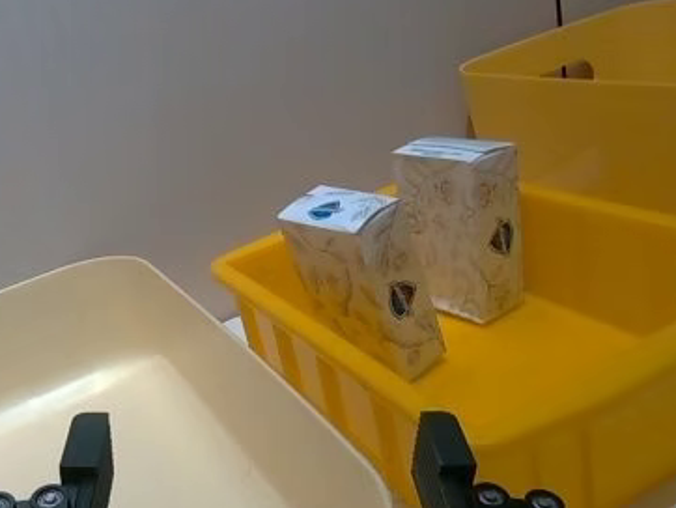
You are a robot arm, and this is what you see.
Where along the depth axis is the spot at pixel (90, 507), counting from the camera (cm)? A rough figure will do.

15 centimeters

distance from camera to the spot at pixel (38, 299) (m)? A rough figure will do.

0.44 meters

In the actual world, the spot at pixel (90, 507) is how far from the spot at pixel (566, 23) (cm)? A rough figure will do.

57 centimeters

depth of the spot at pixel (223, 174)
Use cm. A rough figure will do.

50 centimeters

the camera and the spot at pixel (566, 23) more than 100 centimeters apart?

no

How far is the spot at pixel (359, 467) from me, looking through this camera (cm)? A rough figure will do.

23 centimeters

